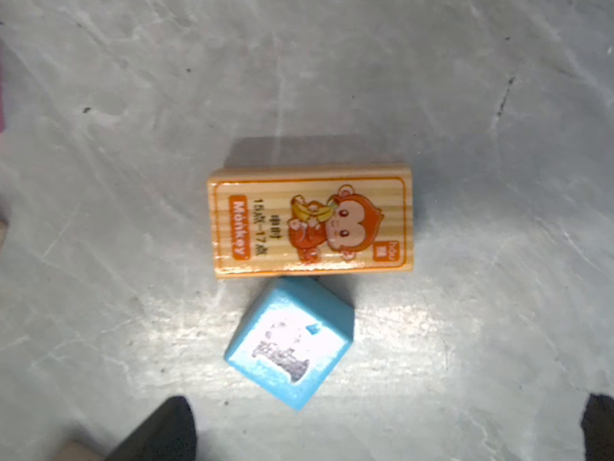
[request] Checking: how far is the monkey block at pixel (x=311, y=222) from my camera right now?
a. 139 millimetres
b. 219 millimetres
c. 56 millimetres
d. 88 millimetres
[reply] a. 139 millimetres
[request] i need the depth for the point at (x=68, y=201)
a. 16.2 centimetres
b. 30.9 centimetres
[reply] a. 16.2 centimetres
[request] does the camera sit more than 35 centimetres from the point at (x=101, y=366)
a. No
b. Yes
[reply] a. No
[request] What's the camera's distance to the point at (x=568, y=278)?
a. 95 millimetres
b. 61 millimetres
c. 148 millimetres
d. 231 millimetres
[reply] c. 148 millimetres
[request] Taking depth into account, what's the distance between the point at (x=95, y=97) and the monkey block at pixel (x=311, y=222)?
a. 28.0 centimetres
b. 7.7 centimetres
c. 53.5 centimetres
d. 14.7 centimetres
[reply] b. 7.7 centimetres
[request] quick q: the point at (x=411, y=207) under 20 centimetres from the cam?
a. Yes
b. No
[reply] a. Yes
